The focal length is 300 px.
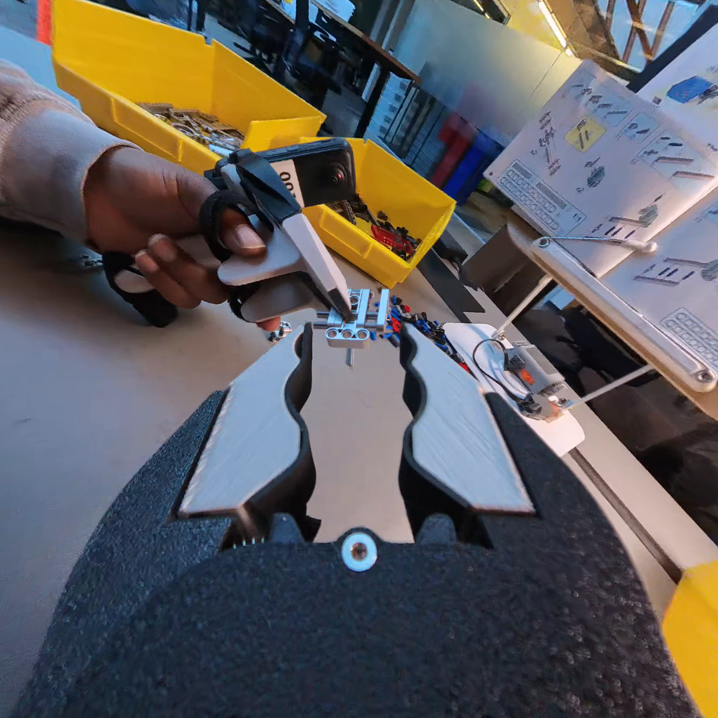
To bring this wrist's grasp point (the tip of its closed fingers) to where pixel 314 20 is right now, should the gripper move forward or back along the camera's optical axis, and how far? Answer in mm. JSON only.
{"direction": "forward", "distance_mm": 2780}

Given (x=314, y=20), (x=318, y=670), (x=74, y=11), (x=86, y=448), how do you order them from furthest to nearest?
(x=314, y=20)
(x=74, y=11)
(x=86, y=448)
(x=318, y=670)

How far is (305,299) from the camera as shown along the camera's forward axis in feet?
0.636

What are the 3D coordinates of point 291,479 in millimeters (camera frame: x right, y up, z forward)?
(-15, -27, 68)

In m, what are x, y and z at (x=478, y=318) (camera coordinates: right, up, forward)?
(0.216, 0.074, 0.544)

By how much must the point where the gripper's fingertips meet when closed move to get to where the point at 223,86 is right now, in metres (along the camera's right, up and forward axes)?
(-0.236, 0.460, 0.372)

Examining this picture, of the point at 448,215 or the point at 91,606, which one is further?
the point at 448,215

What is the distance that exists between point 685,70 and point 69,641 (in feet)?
1.843

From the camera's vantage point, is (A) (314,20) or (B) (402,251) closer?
(B) (402,251)

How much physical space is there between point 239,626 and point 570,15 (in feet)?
19.074

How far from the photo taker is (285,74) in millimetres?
3337

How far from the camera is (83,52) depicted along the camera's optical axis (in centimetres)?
33.4

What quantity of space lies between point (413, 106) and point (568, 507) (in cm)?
640.0

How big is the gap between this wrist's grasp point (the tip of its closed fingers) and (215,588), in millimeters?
119

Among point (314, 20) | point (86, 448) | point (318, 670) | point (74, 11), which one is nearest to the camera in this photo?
point (318, 670)

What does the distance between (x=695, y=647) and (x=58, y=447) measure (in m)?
0.447

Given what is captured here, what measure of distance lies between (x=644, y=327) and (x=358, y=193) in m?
0.542

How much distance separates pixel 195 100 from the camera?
1.678 feet

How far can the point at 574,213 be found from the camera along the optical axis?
12.60 inches

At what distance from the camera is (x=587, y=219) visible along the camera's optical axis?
315 mm

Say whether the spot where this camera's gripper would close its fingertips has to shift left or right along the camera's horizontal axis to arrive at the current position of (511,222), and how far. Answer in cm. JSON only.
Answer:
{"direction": "right", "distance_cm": 18.9}

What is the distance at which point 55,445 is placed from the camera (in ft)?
0.523

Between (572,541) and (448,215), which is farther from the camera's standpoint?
(448,215)

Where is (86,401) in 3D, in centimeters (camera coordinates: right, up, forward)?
(-16.2, -2.5, 17.9)

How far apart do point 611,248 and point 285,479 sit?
0.389 metres

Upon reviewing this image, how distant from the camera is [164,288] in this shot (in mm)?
200

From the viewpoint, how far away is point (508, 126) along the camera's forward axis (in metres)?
3.875
